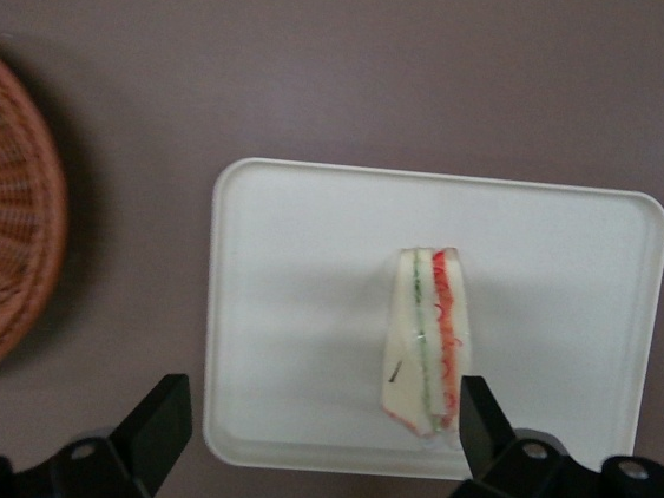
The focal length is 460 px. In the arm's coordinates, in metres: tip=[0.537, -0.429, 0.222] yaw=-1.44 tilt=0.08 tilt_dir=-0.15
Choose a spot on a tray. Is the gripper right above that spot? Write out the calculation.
Tray: at (289, 300)
Going straight down, the gripper lands at: (341, 274)
Offset right in the picture: about -0.043 m
Offset up in the picture: about -0.021 m
Picture right, in the arm's axes = (cos(yaw), sin(yaw)) = (cos(-1.44), sin(-1.44)) = (0.130, -0.991)
Picture up, in the arm's axes = (-sin(yaw), cos(yaw)) = (0.991, 0.130)
Move = offset right * picture right + offset up * picture up = -0.043 * (0.130, -0.991) + (-0.021) * (0.991, 0.130) = (-0.026, 0.040) m
Target = tip + move = (0.537, -0.429) + (-0.026, 0.040) = (0.511, -0.389) m
Length of the move = sqrt((-0.026)^2 + 0.040^2) = 0.048 m
Lined up (within 0.02 m)? 0.048 >= 0.02, so no
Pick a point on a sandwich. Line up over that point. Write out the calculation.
Sandwich: at (425, 342)
Going straight down, the gripper lands at: (341, 274)
Offset right in the picture: about 0.063 m
Offset up in the picture: about -0.044 m
Picture right, in the arm's axes = (cos(yaw), sin(yaw)) = (cos(-1.44), sin(-1.44)) = (0.130, -0.991)
Picture up, in the arm's axes = (-sin(yaw), cos(yaw)) = (0.991, 0.130)
Move = offset right * picture right + offset up * picture up = 0.063 * (0.130, -0.991) + (-0.044) * (0.991, 0.130) = (-0.035, -0.068) m
Target = tip + move = (0.537, -0.429) + (-0.035, -0.068) = (0.502, -0.497) m
Length of the move = sqrt((-0.035)^2 + (-0.068)^2) = 0.076 m
Lined up already (within 0.02 m)? 0.076 >= 0.02, so no
